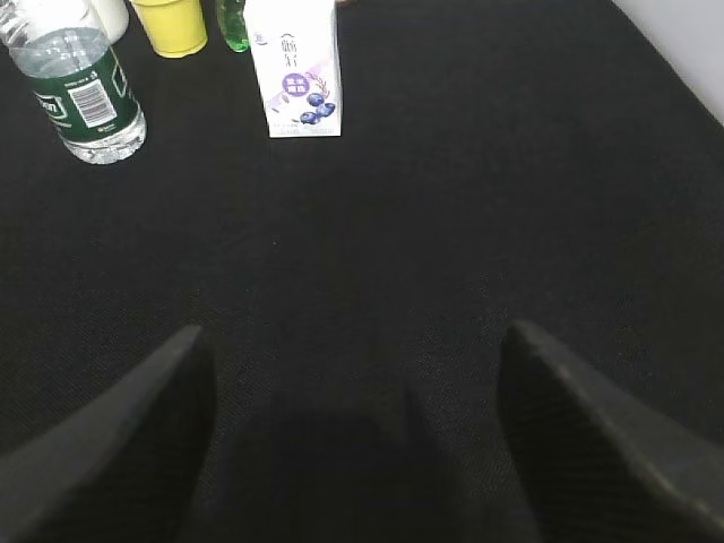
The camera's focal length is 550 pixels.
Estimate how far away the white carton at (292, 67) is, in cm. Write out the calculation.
Physical size ≈ 5.4 cm
Endpoints: (254, 69), (339, 66)
Size in the image = √((339 − 254)² + (69 − 66)²) = 85 px
Distance = focal length × physical size / size in the image = 550 × 5.4 / 85 = 34.9 cm
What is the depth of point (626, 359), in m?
0.279
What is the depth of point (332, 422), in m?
0.268
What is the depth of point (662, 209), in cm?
33.4
